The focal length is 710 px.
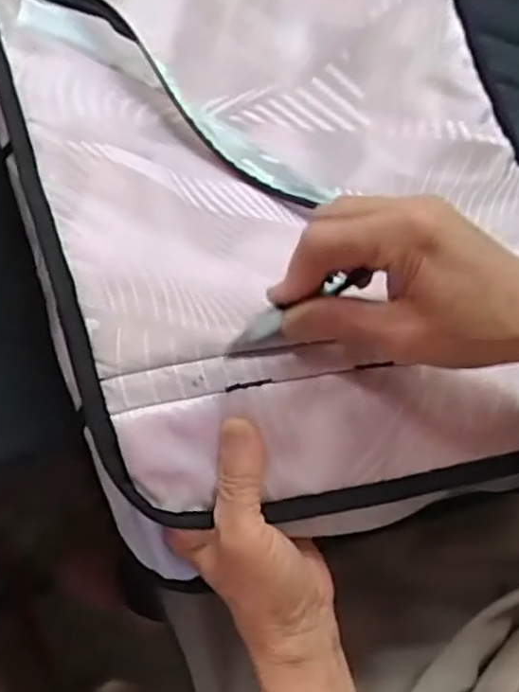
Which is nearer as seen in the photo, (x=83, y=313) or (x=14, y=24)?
(x=83, y=313)

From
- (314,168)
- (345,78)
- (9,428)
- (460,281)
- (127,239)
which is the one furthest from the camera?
(345,78)

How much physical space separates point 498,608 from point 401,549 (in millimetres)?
81

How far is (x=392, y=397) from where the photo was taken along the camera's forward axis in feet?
1.270

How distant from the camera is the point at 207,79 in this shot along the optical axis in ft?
1.985

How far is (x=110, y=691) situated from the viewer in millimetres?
1012

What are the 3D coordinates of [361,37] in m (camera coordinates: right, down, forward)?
(0.076, -0.236, 0.600)

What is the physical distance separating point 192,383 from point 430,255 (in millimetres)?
123

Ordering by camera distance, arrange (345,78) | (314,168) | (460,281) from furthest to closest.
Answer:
(345,78) > (314,168) > (460,281)

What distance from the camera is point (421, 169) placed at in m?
0.556

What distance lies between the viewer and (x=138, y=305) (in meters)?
0.364

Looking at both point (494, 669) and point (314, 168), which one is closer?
point (494, 669)

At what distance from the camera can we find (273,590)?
1.099 feet

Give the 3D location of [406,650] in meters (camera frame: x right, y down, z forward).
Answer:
(0.098, 0.203, 0.464)

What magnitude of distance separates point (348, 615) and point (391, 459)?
175 mm

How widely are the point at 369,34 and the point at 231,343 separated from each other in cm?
34.6

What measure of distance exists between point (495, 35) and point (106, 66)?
0.427 meters

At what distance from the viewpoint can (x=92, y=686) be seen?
39.78 inches

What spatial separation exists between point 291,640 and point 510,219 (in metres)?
0.337

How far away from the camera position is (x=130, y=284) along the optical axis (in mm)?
370

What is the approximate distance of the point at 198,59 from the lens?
1.937 feet

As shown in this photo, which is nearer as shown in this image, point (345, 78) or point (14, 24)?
point (14, 24)

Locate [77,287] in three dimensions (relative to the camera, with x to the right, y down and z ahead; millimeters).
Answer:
(-93, -29, 363)
